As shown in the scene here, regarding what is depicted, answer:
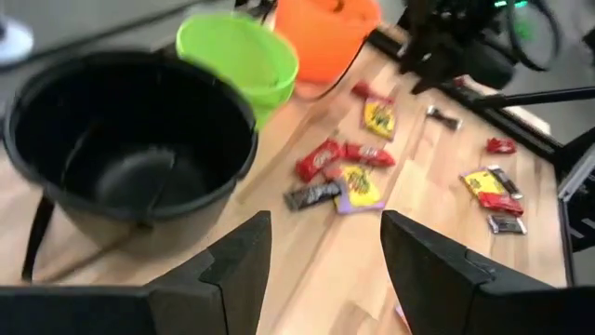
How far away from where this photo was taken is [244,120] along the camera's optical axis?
280 millimetres

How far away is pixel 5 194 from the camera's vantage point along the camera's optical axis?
29.7cm

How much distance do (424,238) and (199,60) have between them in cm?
39.3

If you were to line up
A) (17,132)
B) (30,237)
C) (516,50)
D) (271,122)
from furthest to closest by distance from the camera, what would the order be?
(271,122)
(516,50)
(30,237)
(17,132)

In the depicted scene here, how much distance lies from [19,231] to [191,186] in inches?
6.29

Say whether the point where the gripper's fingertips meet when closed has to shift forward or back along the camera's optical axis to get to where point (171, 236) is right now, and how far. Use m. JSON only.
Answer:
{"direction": "forward", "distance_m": 0.129}

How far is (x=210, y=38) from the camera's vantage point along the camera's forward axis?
15.44 inches

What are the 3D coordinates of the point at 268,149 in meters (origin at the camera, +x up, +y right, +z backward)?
(0.031, -0.047, -0.441)

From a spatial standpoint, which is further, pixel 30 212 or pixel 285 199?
pixel 285 199

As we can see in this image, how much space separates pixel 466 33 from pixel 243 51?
28.3 cm

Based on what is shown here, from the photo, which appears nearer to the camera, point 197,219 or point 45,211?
point 197,219

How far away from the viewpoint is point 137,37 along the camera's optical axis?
170.6cm

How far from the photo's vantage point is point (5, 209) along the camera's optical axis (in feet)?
0.951

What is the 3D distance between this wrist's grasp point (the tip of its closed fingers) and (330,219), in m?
0.303

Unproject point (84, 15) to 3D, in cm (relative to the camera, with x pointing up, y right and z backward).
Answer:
(87.5, -121.9, -168.0)

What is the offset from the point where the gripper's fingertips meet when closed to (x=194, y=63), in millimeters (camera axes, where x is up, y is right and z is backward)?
(123, -113, -182)

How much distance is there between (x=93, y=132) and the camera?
299 millimetres

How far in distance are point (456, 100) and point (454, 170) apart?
24.0 cm

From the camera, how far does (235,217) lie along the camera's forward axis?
364 millimetres

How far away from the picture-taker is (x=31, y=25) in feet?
4.981

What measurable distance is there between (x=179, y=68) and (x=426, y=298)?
0.978ft

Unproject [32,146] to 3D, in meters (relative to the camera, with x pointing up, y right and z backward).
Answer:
(0.018, -0.204, -0.226)

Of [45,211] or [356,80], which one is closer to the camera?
[45,211]

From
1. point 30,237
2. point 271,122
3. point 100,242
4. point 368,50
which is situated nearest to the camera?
point 100,242

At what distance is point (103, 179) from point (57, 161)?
52 mm

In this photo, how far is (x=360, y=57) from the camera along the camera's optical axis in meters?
0.676

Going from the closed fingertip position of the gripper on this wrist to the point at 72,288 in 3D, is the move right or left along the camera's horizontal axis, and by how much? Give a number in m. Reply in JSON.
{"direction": "left", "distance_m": 0.037}
